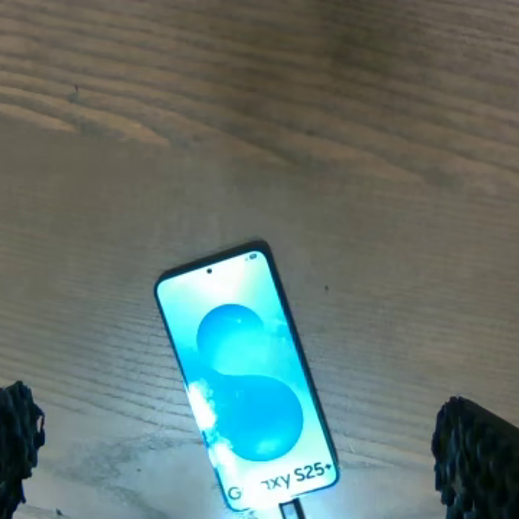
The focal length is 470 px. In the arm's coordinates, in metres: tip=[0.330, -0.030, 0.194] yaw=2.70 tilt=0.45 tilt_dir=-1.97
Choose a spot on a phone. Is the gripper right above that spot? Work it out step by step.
Phone: pixel (229, 326)
Spot straight below the gripper: (240, 311)
Offset right in the image ~ -0.006 m
Offset up in the image ~ -0.010 m
Image right, in the arm's axes = (cos(yaw), sin(yaw)) = (cos(2.70), sin(2.70)) = (-0.904, 0.427)
Image up, in the arm's axes = (-sin(yaw), cos(yaw)) = (-0.427, -0.904)
Move = offset right * image right + offset up * image up = -0.006 * (-0.904, 0.427) + (-0.010) * (-0.427, -0.904) = (0.010, 0.006) m
New position = tip + move = (0.330, -0.030) + (0.010, 0.006) = (0.340, -0.024) m
Length of the move = sqrt(0.010**2 + 0.006**2) = 0.012 m
Lined up (within 0.02 m)? 0.012 < 0.02, so yes
